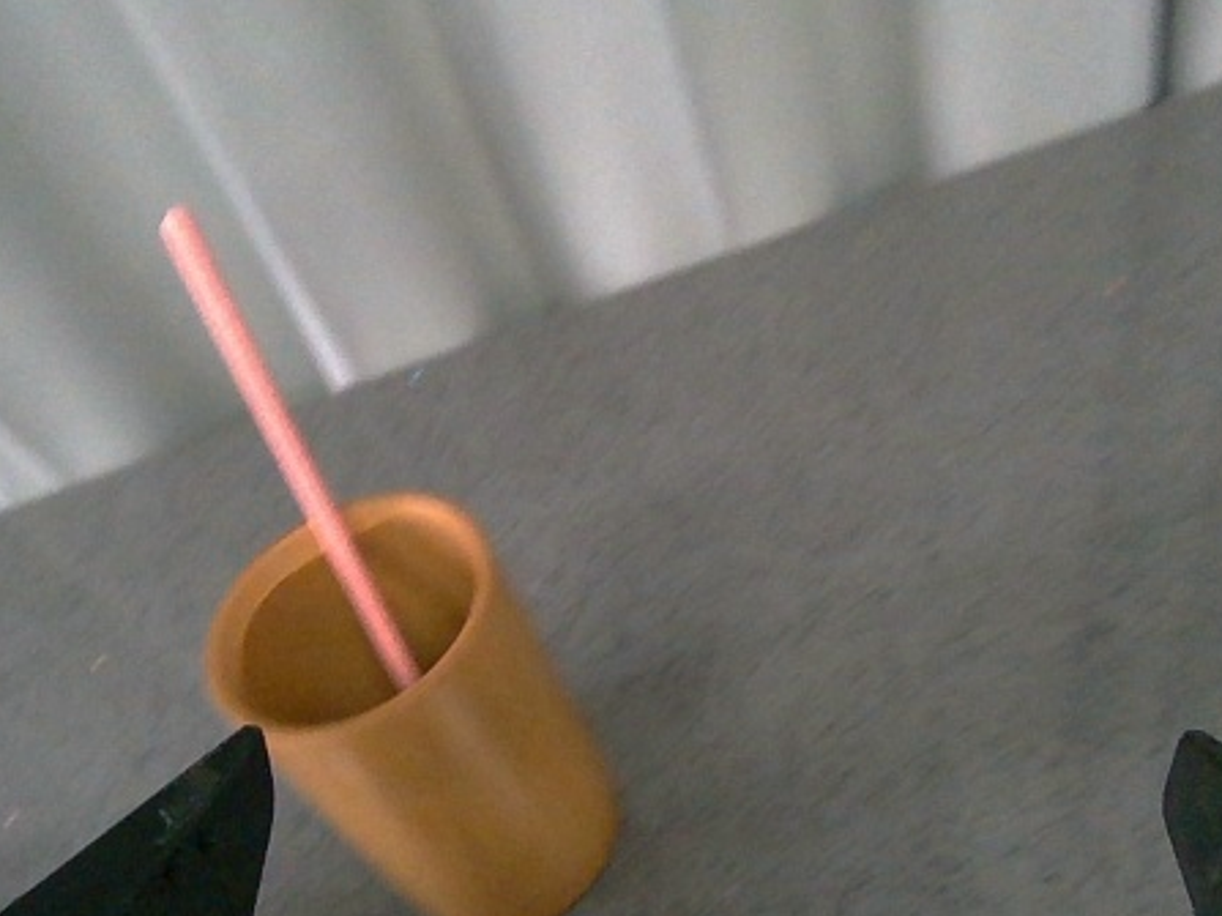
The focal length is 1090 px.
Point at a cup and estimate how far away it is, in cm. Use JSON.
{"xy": [468, 780], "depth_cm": 29.2}
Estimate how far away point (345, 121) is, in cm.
48.8
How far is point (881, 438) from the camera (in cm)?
45.7
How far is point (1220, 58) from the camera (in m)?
0.549
